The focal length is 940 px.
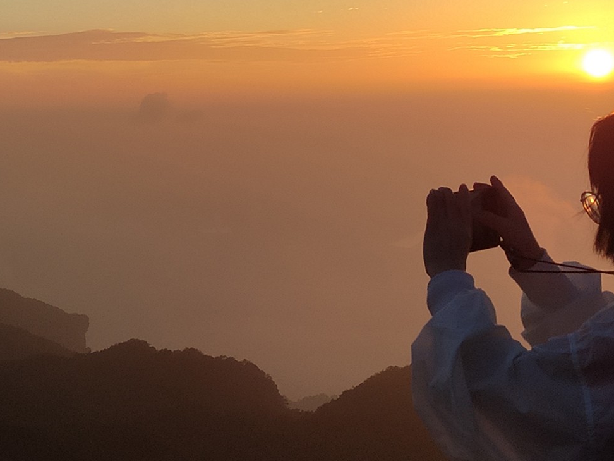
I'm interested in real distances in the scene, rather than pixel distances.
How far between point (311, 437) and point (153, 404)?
558 inches

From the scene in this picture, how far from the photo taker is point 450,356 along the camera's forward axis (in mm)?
2525

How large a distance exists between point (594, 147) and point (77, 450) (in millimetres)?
75071

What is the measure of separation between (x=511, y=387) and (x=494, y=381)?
5 centimetres

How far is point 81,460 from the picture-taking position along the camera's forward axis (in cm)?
7324

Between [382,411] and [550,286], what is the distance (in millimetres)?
64886

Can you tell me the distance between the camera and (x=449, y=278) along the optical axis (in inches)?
108

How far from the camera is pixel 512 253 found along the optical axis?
3.44 metres

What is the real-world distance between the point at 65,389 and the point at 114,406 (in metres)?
4.98

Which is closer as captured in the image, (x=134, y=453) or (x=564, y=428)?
(x=564, y=428)

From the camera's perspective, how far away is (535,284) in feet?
11.6

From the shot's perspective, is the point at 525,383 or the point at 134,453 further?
the point at 134,453

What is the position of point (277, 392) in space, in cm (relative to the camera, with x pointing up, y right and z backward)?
(-1372, -252, -7932)

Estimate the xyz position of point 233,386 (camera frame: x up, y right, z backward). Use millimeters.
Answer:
(-12826, -6063, -76590)

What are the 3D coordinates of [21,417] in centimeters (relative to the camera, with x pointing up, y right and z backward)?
(-1565, -2381, -7654)

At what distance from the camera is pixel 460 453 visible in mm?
2601

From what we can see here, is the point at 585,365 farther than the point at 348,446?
No

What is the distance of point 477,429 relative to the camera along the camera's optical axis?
2.56m

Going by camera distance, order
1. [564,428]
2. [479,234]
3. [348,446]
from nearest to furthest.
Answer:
[564,428] → [479,234] → [348,446]

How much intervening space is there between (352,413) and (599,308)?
2603 inches

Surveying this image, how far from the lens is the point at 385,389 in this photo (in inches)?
2651

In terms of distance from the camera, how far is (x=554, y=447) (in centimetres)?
252

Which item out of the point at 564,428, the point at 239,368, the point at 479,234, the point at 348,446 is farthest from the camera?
the point at 239,368
